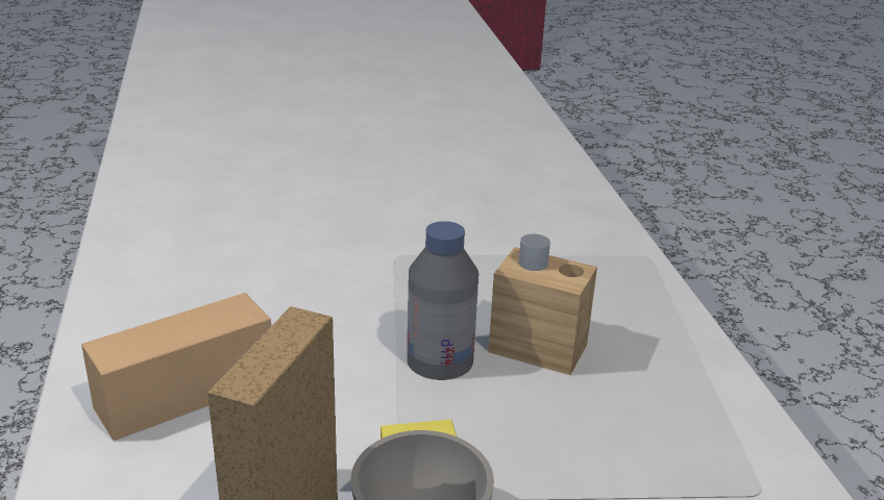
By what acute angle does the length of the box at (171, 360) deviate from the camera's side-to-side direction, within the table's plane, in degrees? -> 35°
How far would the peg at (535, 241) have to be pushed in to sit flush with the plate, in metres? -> 0.02m
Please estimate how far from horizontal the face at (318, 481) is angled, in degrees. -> 90°
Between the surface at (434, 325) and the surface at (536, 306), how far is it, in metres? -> 0.09m
